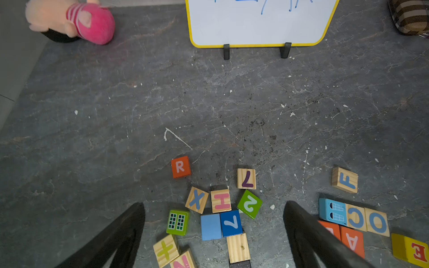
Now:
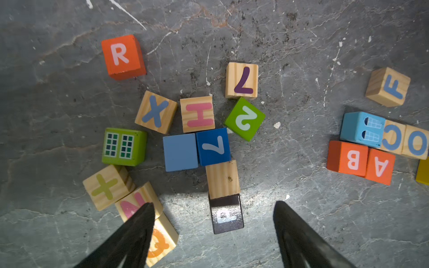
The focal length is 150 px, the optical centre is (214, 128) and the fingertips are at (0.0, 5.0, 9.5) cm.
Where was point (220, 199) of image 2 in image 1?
[237, 263]
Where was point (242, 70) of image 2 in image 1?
[246, 172]
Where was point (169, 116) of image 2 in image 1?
[204, 202]
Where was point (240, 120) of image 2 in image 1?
[246, 205]
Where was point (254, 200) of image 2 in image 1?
[262, 267]
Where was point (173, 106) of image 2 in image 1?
[206, 195]
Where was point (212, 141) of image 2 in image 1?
[230, 219]
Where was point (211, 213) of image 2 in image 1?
out of view
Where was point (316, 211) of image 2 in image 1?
out of view
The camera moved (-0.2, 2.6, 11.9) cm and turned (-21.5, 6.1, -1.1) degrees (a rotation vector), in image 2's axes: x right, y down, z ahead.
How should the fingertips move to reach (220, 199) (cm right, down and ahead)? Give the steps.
In image 1: (237, 263)
Lens distortion: small, but non-square pixels can throw off triangulation
Depth ≈ 13.8 cm
Right of the camera ≈ 0.6 cm
Down from the camera ≈ 6.2 cm
Offset = (right, down, depth) - fingertips = (0.6, 6.2, 13.8) - (0.0, 5.0, 9.5) = (0.6, 1.2, 4.3) cm
Between the fingers? no
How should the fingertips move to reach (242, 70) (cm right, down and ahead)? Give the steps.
In image 1: (246, 172)
Lens distortion: small, but non-square pixels can throw off triangulation
Depth ≈ 14.3 cm
Right of the camera ≈ 2.7 cm
Down from the camera ≈ -5.2 cm
Offset = (right, down, depth) - fingertips = (2.7, -5.2, 14.3) - (0.0, 5.0, 9.5) = (2.7, -10.2, 4.8) cm
Between the fingers? no
